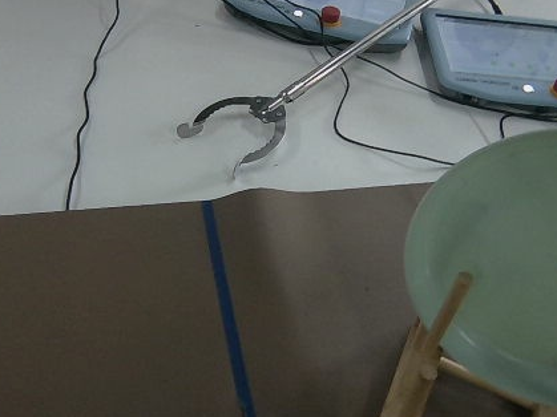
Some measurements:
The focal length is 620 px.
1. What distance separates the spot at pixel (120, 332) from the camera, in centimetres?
Roughly 47.3 centimetres
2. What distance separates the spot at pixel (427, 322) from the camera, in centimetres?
Roughly 39.2 centimetres
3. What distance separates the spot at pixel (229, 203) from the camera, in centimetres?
Roughly 56.9 centimetres
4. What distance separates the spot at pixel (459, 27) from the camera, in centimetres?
Roughly 97.6 centimetres
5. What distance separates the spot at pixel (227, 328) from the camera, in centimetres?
Roughly 48.6 centimetres
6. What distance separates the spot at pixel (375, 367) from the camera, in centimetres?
Roughly 47.8 centimetres
